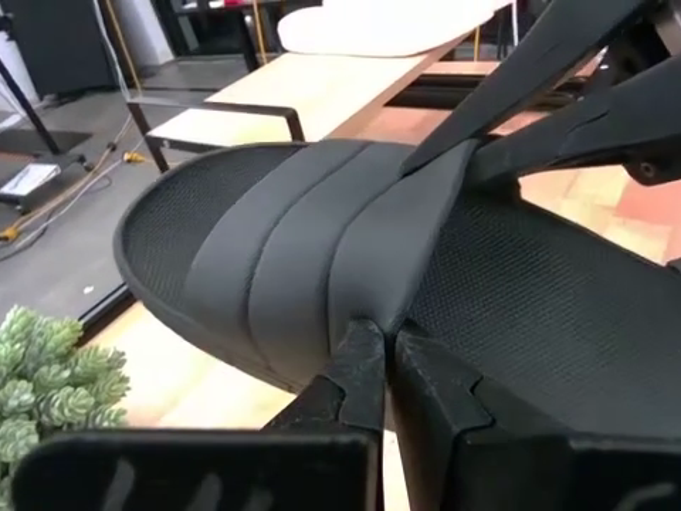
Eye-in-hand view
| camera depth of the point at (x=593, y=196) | 47.7 centimetres |
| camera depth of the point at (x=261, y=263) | 12.4 centimetres |
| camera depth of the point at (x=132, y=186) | 284.1 centimetres |
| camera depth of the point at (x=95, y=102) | 453.4 centimetres |
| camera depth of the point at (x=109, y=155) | 336.2 centimetres |
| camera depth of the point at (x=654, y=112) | 11.9 centimetres |
